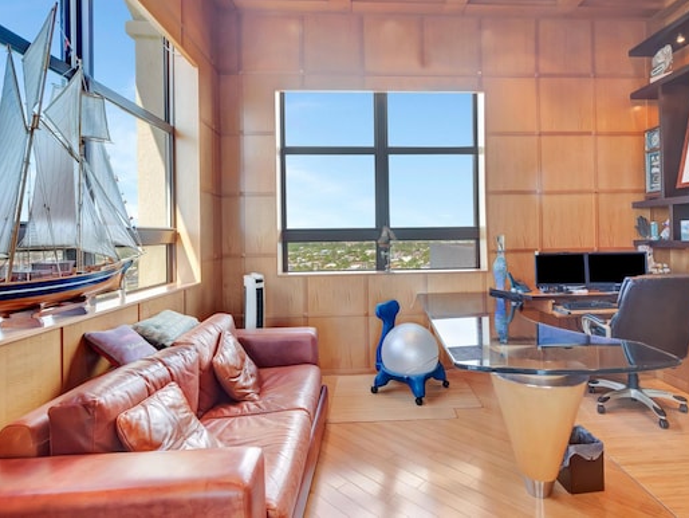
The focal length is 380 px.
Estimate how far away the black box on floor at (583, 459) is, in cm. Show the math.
Opposite edges: (579, 425), (579, 494)
Physical size ≈ 36.5 cm
Size in the image = 494 - 425 = 69 px
Depth = focal length × physical size / size in the image = 380 × 36.5 / 69 = 201.0 cm
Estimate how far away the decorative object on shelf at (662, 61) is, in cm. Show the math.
Opposite edges: (671, 45), (650, 81)
Physical size ≈ 41.3 cm
Size in the image = √((671 - 650)² + (81 - 45)²) = 42 px
Depth = focal length × physical size / size in the image = 380 × 41.3 / 42 = 373.7 cm
